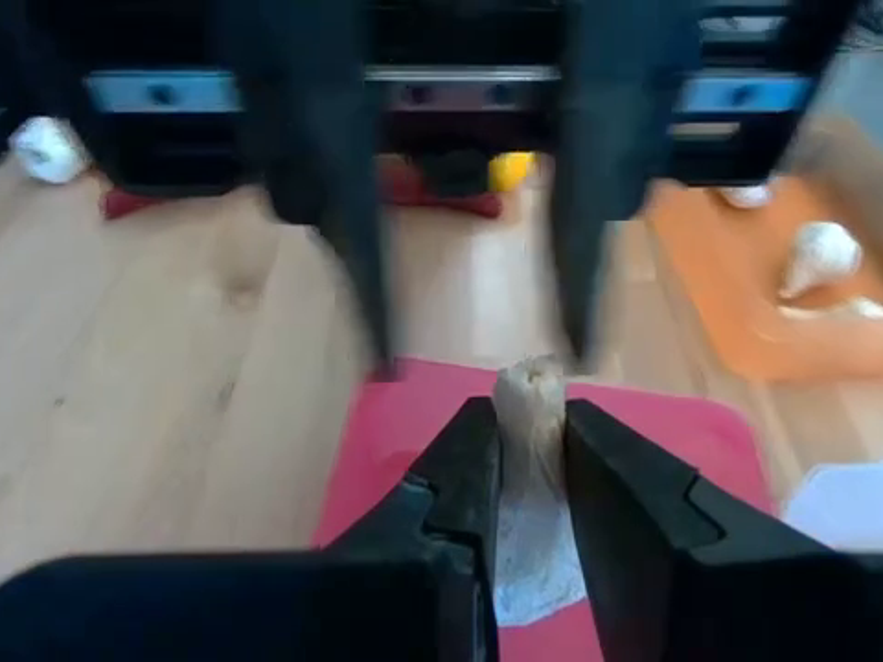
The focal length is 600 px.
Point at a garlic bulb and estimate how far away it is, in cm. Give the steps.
Location: (828, 254)
Edge pixels: (803, 227), (825, 284)
Size in pixels = sqrt((825 - 803)^2 + (284 - 227)^2) = 61 px
Physical size: about 4.4 cm
Depth = focal length * physical size / size in pixels = 600 * 4.4 / 61 = 43.3 cm
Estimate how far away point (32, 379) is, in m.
0.336
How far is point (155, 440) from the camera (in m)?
0.318
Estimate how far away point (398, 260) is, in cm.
43.3
